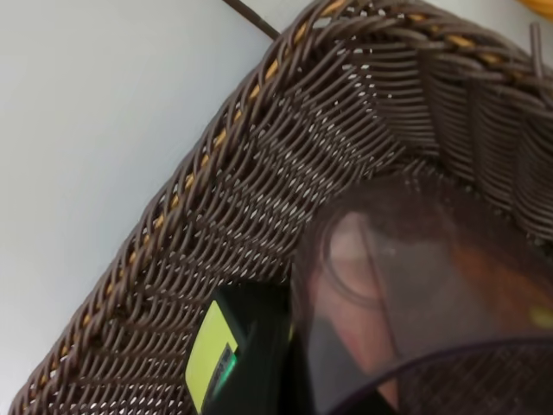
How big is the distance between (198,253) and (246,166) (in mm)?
49

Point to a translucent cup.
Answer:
(416, 294)

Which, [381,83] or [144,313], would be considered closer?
[381,83]

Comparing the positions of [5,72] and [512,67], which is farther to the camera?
[5,72]

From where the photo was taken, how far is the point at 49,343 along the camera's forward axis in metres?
0.301

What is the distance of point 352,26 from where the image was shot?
0.195 m

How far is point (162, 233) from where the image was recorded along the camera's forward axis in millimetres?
225

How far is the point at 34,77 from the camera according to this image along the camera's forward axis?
0.245 metres

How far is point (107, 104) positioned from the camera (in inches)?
10.20

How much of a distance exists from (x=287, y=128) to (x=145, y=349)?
13.5cm

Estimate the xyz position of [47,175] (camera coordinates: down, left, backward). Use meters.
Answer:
(-0.017, 0.116, -0.264)

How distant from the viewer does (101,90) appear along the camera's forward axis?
256mm

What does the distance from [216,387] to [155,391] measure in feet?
0.238

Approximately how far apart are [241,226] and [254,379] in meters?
0.156

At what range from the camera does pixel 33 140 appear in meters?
0.255

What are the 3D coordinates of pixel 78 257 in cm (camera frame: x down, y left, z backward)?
(2.5, 11.0, -28.6)

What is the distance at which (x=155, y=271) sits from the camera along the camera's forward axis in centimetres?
23.6

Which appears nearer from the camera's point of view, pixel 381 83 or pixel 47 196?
pixel 381 83
